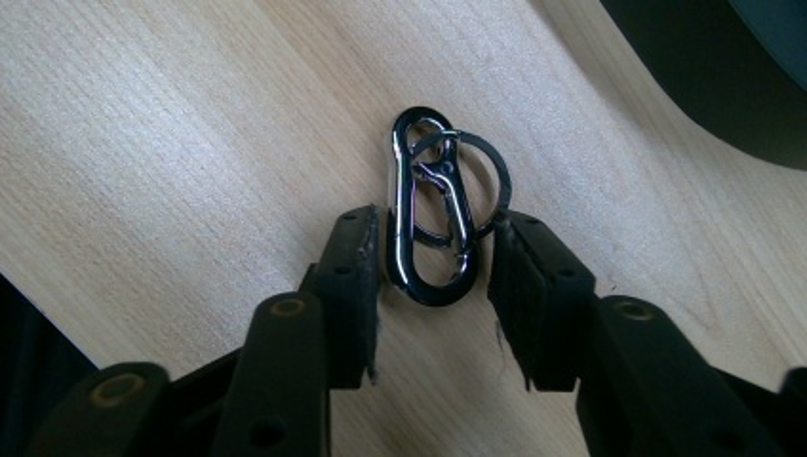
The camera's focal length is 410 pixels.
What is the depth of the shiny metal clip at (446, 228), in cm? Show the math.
Actual size ~ 4.1 cm
Endpoints: (442, 306), (453, 129)
Size in pixels = sqrt((453 - 442)**2 + (306 - 129)**2) = 177 px
Depth = focal length * actual size / size in pixels = 410 * 4.1 / 177 = 9.5 cm
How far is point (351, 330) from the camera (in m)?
0.073
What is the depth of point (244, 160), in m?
0.105
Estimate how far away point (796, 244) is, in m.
0.119
